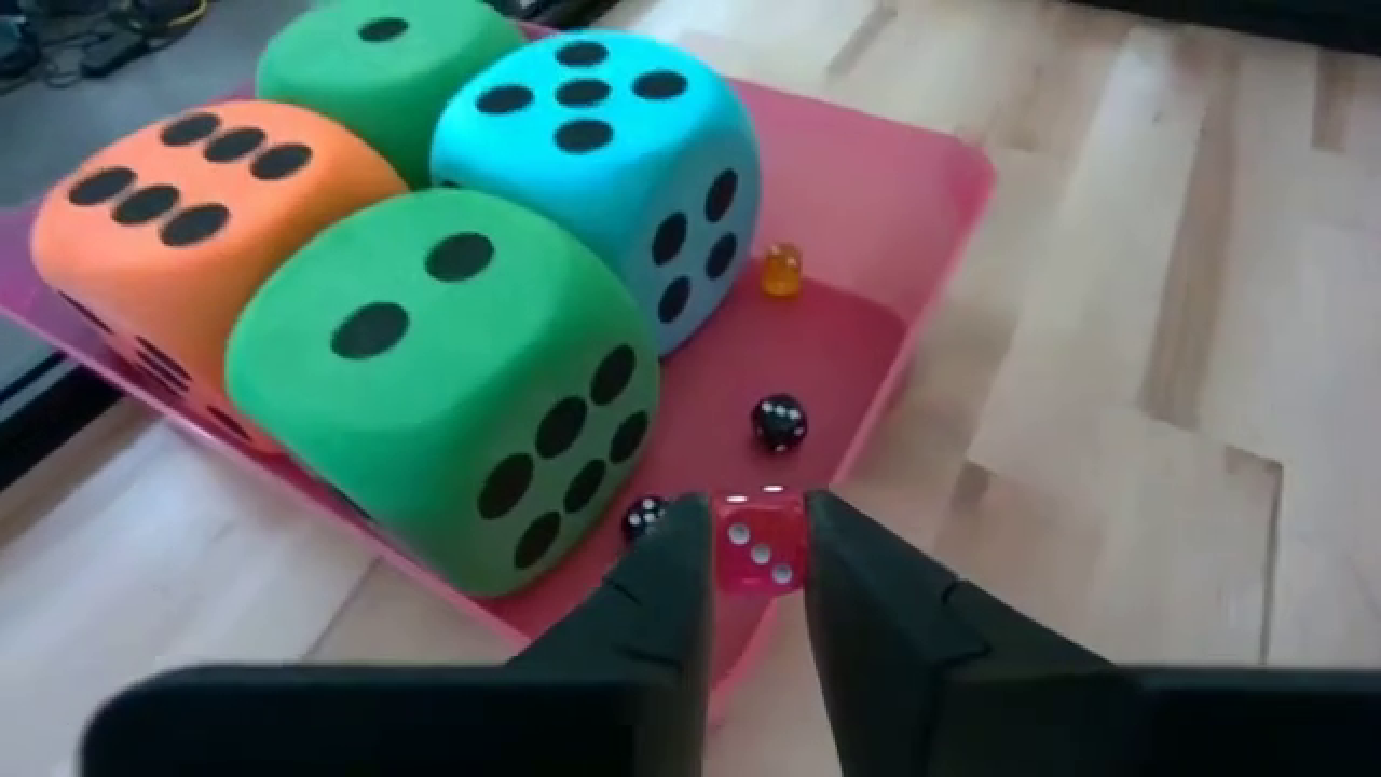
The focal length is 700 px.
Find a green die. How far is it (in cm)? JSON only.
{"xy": [443, 367], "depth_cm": 14.6}
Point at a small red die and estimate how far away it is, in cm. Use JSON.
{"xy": [760, 519], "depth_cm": 9.8}
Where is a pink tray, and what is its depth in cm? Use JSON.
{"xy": [879, 184], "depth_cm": 23.0}
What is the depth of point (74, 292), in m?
0.174
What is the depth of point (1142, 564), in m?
0.199
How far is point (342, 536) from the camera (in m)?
0.215
